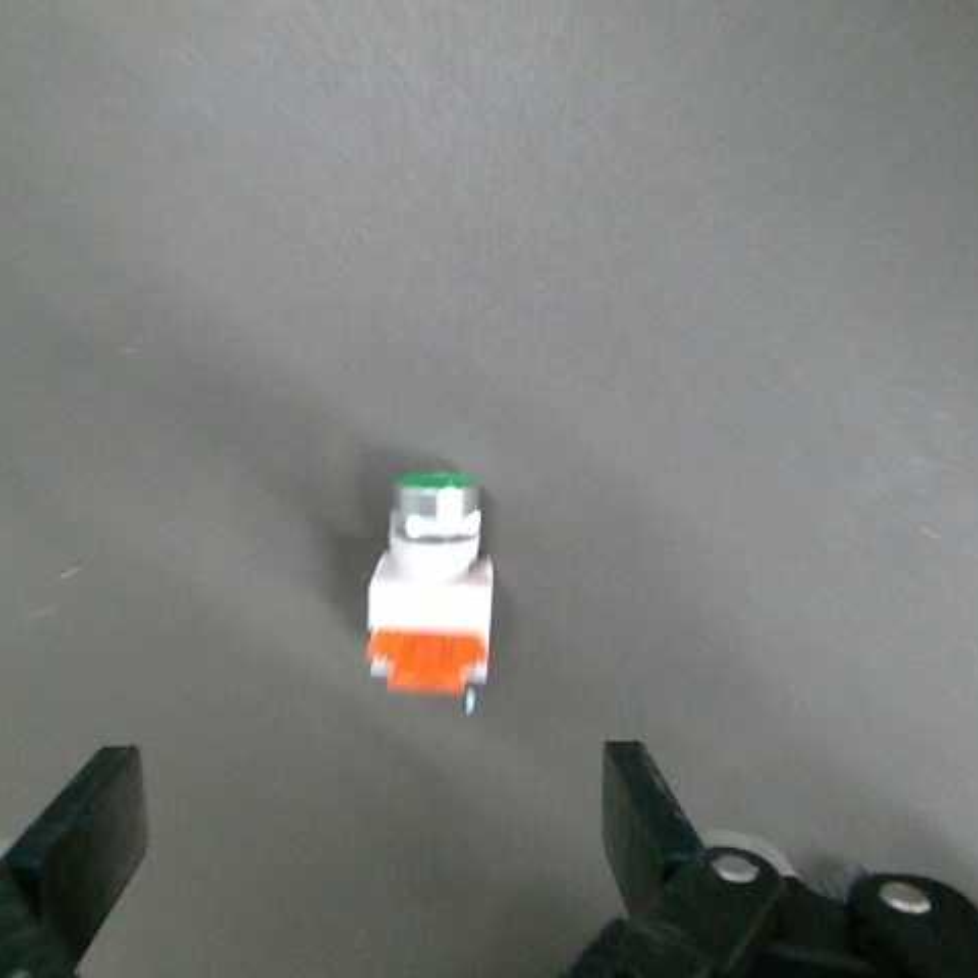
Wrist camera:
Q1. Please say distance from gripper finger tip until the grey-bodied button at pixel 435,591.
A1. The straight-line distance between the gripper tips and the grey-bodied button at pixel 435,591 is 0.082 m.

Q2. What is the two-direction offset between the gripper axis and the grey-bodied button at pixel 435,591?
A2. The sideways and vertical offset from the gripper's axis to the grey-bodied button at pixel 435,591 is 0.013 m to the right and 0.027 m up.

